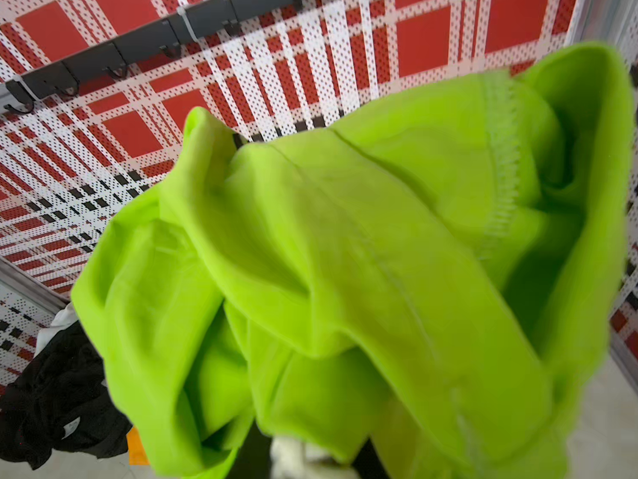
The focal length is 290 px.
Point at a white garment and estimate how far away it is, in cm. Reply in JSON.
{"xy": [304, 466], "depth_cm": 6.1}
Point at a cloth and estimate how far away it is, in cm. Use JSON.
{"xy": [59, 412], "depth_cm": 43.8}
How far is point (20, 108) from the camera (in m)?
0.423
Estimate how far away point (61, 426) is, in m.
0.440
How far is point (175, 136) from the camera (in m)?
0.501
